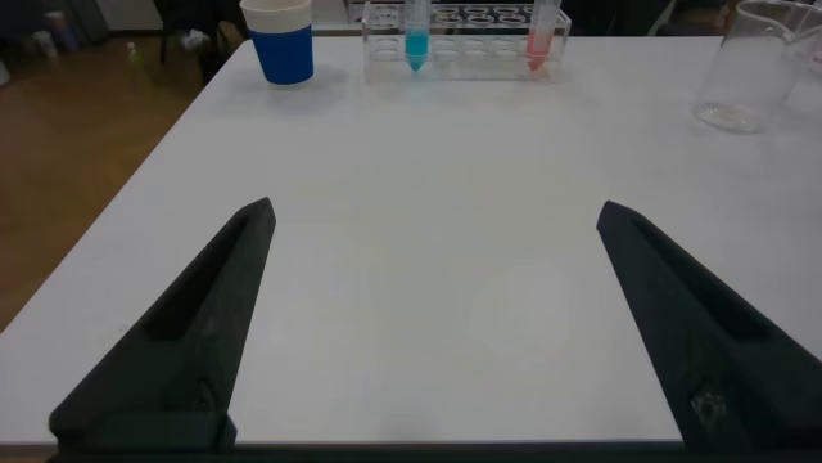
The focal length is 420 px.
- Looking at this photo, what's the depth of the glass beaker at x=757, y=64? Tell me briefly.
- About 14.9 in from the camera.
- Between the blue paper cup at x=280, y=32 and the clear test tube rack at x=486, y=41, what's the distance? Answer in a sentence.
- That's roughly 9.7 in.
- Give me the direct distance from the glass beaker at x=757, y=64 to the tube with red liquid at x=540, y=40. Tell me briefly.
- Just about 8.2 in.
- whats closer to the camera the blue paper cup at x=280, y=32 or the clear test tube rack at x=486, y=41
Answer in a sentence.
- The blue paper cup is closer.
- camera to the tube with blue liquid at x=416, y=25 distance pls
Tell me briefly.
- 18.6 in from the camera.
